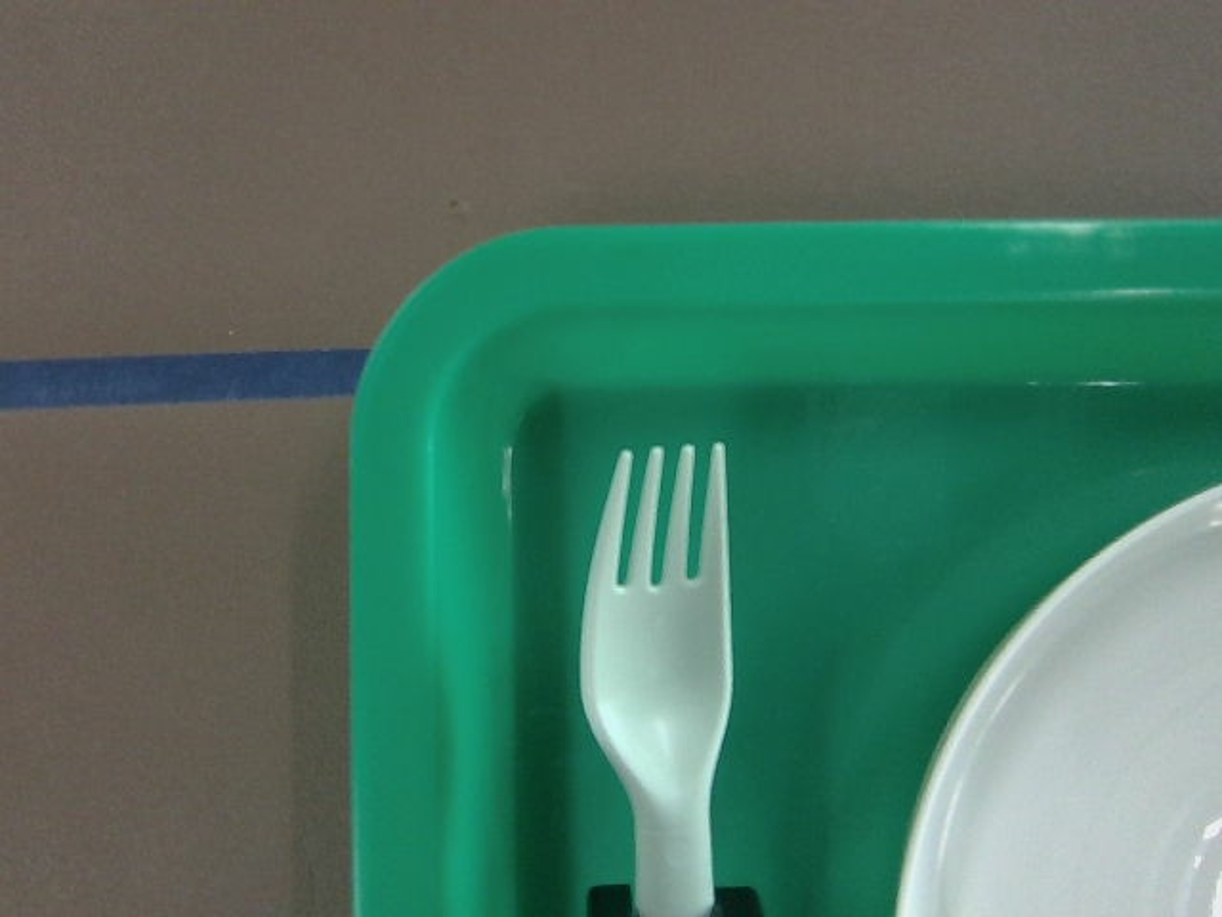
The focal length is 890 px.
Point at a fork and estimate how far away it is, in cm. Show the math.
Position in the image: (655, 639)
Edge pixels: (581, 680), (730, 680)
Span in pixels = 730 − 581 = 149 px
Physical span ≈ 2.5 cm
Depth = focal length × physical span / span in pixels = 890 × 2.5 / 149 = 14.9 cm
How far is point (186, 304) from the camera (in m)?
0.182
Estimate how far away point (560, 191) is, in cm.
18.3
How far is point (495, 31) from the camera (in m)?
0.184
